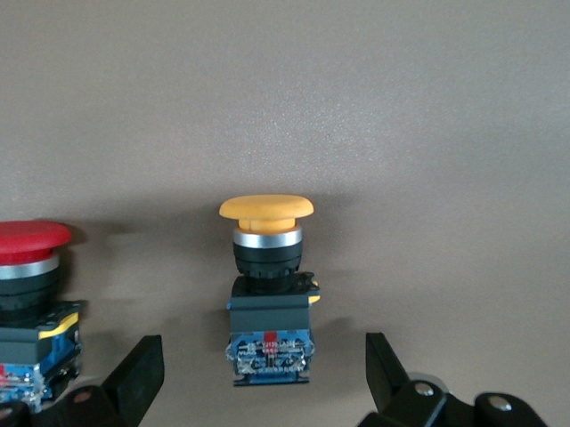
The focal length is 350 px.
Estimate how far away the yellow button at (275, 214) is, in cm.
14.2
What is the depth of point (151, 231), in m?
0.160
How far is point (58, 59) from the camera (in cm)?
15.0
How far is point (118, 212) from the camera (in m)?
0.158
